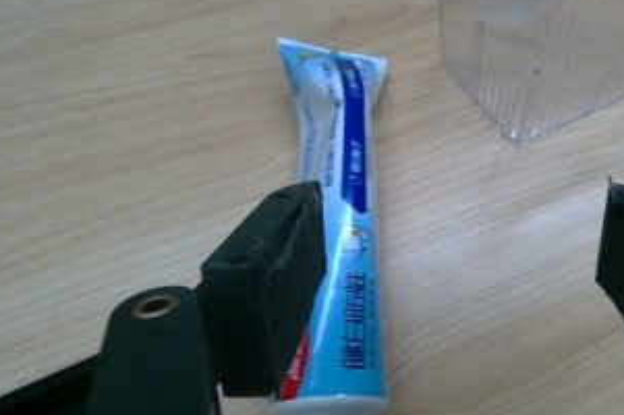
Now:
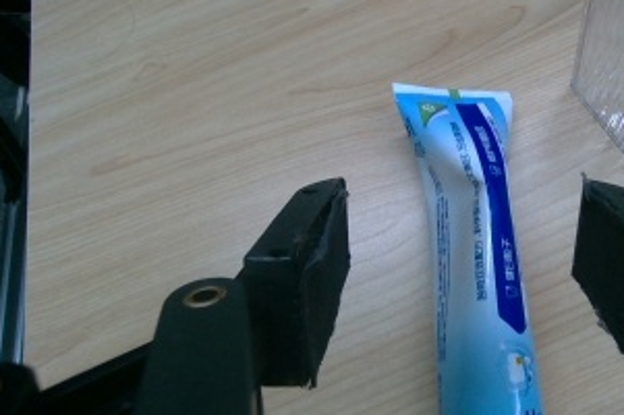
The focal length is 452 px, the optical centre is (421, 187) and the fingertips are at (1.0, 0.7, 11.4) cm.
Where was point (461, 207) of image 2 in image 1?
[325, 128]
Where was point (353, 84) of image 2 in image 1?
[249, 52]
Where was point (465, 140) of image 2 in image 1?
[332, 73]
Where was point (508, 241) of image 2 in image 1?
[359, 143]
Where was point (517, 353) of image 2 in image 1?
[353, 227]
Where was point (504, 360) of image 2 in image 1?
[341, 231]
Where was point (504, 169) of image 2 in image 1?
[364, 96]
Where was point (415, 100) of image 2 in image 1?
[296, 50]
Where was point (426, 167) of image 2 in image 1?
[301, 105]
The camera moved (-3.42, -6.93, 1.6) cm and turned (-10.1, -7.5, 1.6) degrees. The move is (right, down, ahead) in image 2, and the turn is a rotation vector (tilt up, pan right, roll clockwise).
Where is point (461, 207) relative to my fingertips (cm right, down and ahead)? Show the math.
In image 1: (325, 128)
Lens distortion: small
Without the rotation = (325, 128) rotated by (10.1, 7.5, -1.6) degrees = (380, 48)
Disparity in y = 48 - 207 = -159 px
Pixels from centre = 48 - 187 = -139 px
Depth = (focal length * move down - pixels from centre * move ahead) / disparity = (452 * (-6.93) - (-139) * 1.6) / (-159) = (-3132.36 - (-222.4)) / (-159) = -2909.96 / (-159) = 18.3 cm
Right of the camera = (x - centre x) * depth / focal length = (461 - 421) * 18.3 / 452 = 1.6 cm
Down from the camera = (y - centre y) * depth / focal length = (207 - 187) * 18.3 / 452 = 0.8 cm
Offset = (right, down, depth) - fingertips = (1.6, 0.8, 18.3) - (1.0, 0.7, 11.4) = (0.6, 0.1, 6.9) cm
Is that point where the fingertips would close? no
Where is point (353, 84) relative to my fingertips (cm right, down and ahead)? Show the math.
In image 1: (249, 52)
Lens distortion: small
Without the rotation = (249, 52) rotated by (10.1, 7.5, -1.6) degrees = (300, -28)
Disparity in y = -28 - 84 = -112 px
Pixels from centre = -28 - 187 = -215 px
Depth = (focal length * move down - pixels from centre * move ahead) / disparity = (452 * (-6.93) - (-215) * 1.6) / (-112) = (-3132.36 - (-344)) / (-112) = -2788.36 / (-112) = 24.9 cm
Right of the camera = (x - centre x) * depth / focal length = (353 - 421) * 24.9 / 452 = -3.7 cm
Down from the camera = (y - centre y) * depth / focal length = (84 - 187) * 24.9 / 452 = -5.7 cm
Offset = (right, down, depth) - fingertips = (-3.7, -5.7, 24.9) - (1.0, 0.7, 11.4) = (-4.7, -6.4, 13.5) cm
Is that point where the fingertips would close? no
